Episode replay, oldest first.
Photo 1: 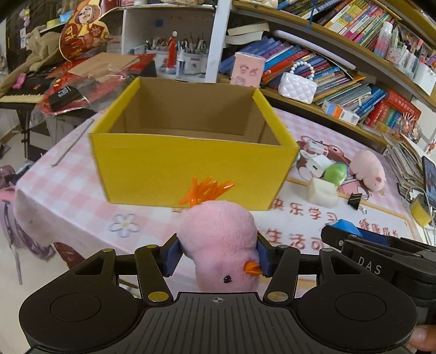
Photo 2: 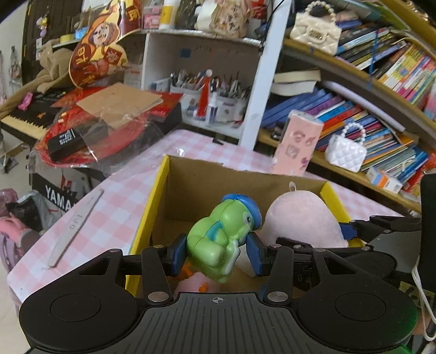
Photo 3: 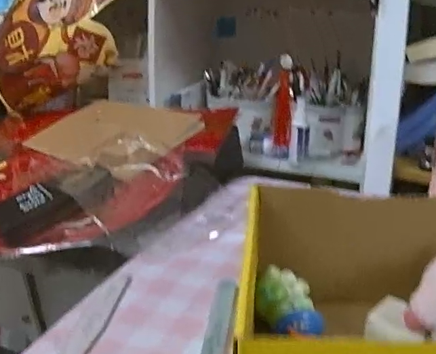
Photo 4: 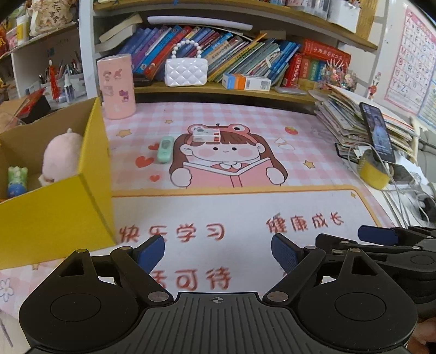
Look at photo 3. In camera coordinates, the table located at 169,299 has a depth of 47.3 centimetres.
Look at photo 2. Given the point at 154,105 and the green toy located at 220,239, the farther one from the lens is the point at 154,105.
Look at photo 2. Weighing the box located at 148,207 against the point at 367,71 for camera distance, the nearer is the box located at 148,207.
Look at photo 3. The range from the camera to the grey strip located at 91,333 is 42.1 centimetres.
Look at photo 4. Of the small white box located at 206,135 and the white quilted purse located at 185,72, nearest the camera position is the small white box.
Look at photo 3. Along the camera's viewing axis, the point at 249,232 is 33.7 centimetres out.
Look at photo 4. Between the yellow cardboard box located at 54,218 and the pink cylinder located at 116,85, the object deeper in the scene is the pink cylinder.
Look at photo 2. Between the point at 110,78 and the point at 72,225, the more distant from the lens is the point at 110,78.
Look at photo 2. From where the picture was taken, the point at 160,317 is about 5.0 centimetres away.
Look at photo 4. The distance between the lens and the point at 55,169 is 21.6 centimetres.
